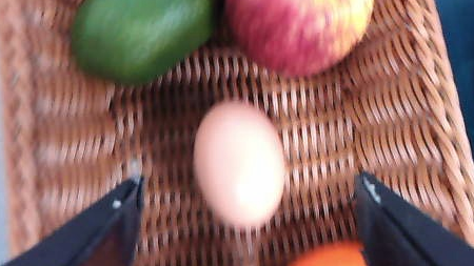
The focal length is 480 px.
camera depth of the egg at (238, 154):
221 mm
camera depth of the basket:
245 mm
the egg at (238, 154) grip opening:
43 mm
